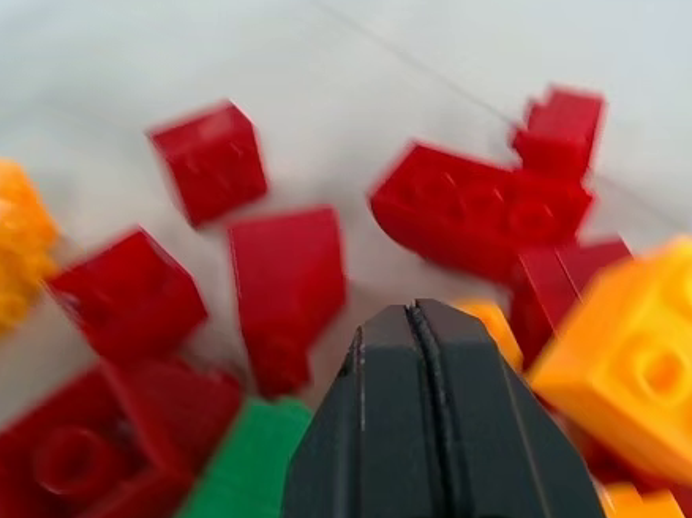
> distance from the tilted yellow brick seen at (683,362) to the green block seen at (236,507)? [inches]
3.3 in
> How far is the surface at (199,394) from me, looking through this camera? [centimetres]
14.7 cm
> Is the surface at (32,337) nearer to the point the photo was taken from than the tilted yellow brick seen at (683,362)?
no
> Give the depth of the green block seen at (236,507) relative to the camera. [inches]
4.4 in
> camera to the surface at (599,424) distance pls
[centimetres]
11.1 cm
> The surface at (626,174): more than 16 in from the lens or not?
no
